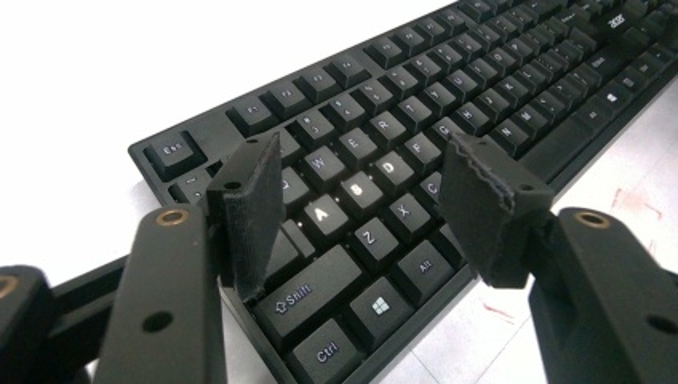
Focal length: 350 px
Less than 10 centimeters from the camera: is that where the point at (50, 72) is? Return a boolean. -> false
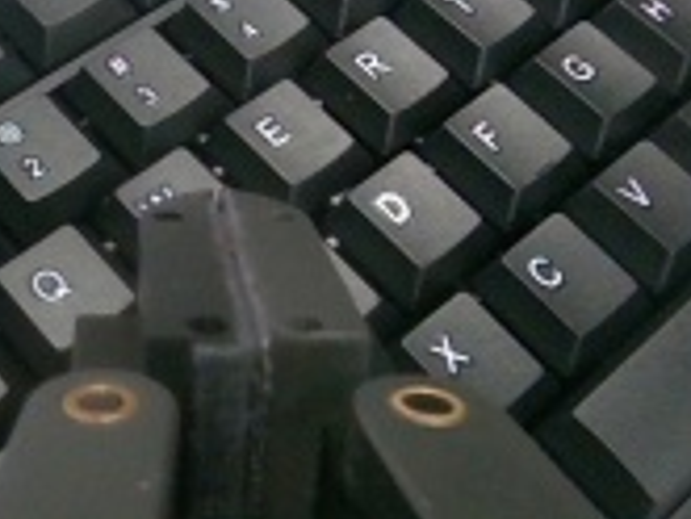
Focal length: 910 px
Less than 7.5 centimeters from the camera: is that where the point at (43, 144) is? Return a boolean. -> false
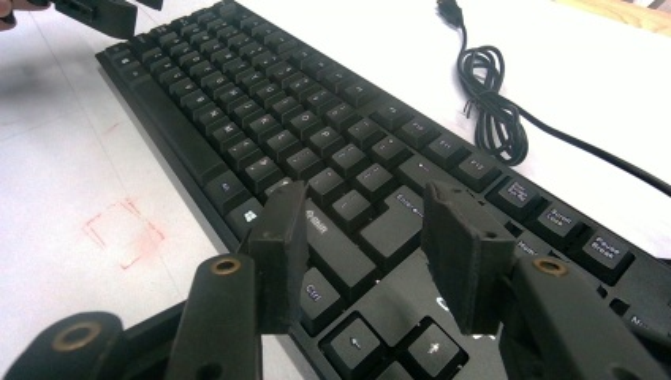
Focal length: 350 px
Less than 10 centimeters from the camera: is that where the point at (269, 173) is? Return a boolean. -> false
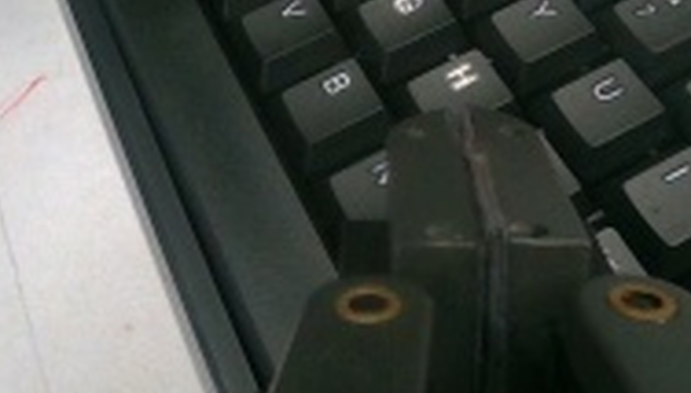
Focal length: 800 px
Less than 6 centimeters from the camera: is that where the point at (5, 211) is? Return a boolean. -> false
